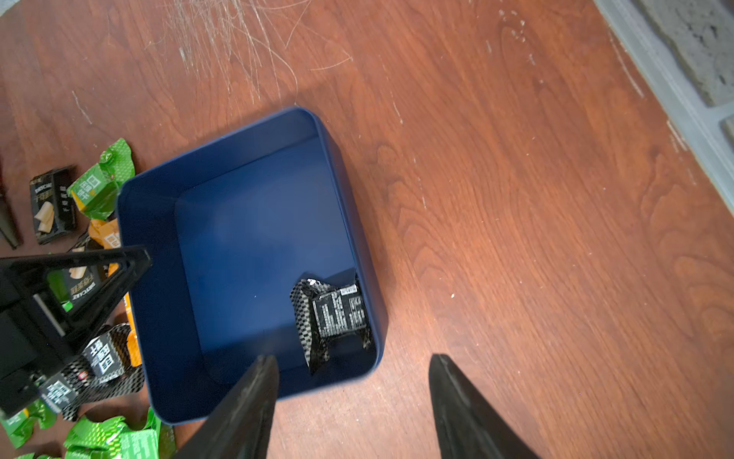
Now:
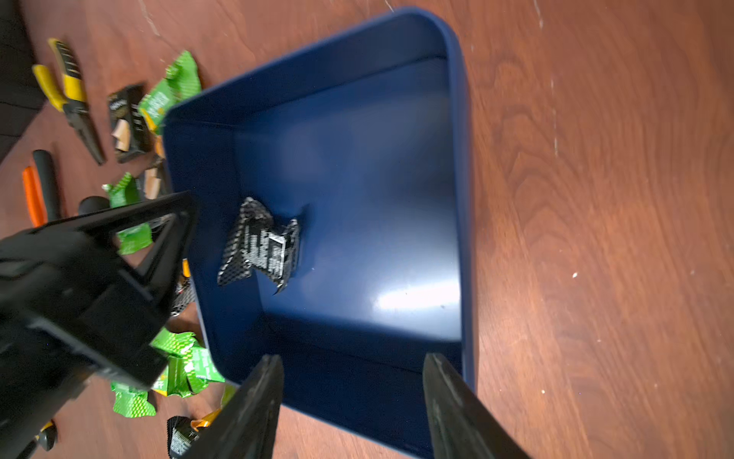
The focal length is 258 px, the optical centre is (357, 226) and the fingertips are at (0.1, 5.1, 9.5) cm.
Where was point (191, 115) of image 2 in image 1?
[140, 188]
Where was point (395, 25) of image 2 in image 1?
[288, 116]
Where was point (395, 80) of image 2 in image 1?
[295, 155]
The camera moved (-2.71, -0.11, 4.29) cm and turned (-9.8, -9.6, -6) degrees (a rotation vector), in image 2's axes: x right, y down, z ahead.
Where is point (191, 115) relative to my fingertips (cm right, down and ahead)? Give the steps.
Same point in image 1: (140, 188)
Lens distortion: small, but non-square pixels can throw off triangulation
Depth by eye ~ 20.2 cm
Right of the camera ~ -13.0 cm
Down from the camera ~ -8.1 cm
Offset = (right, down, depth) - fingertips = (-13.0, -8.1, 20.2) - (0.1, 5.1, 9.5) = (-13.1, -13.2, 10.7) cm
If I closed now, would that point be between the fingertips? no
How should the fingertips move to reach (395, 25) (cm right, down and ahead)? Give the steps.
Same point in image 1: (288, 116)
Lens distortion: small
Corrected for the turn = (288, 116) rotated by (9.8, 9.6, 6) degrees = (343, 58)
Parallax in x = 343 - 395 = -52 px
Pixels from centre = 343 - 357 = -14 px
Depth = (focal length * move right - pixels from centre * move ahead) / parallax = (258 * (-2.71) - (-14) * 4.29) / (-52) = (-699.18 - (-60.06)) / (-52) = -639.12 / (-52) = 12.3 cm
Right of the camera ~ 1.8 cm
Down from the camera ~ -9.0 cm
Offset = (right, down, depth) - fingertips = (1.8, -9.0, 12.3) - (0.1, 5.1, 9.5) = (1.7, -14.1, 2.8) cm
If I closed now, would that point be between the fingertips? no
